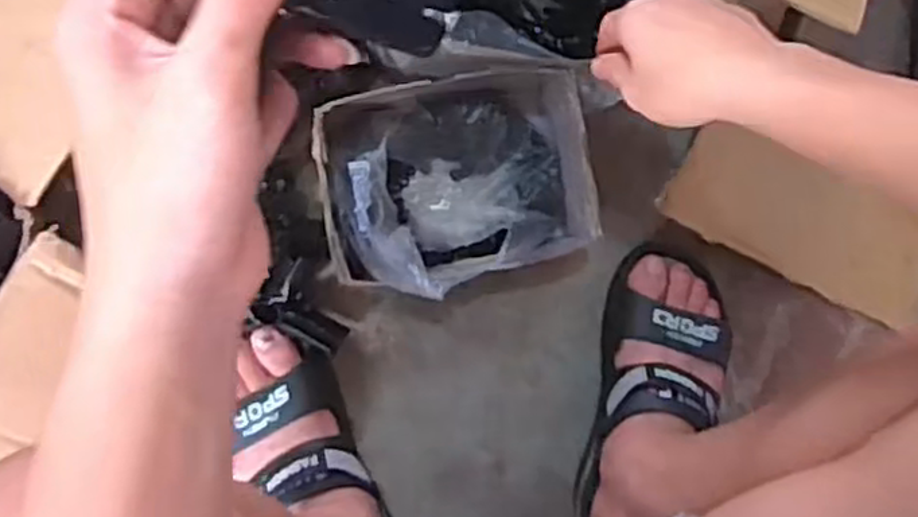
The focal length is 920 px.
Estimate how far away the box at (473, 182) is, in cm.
74.2
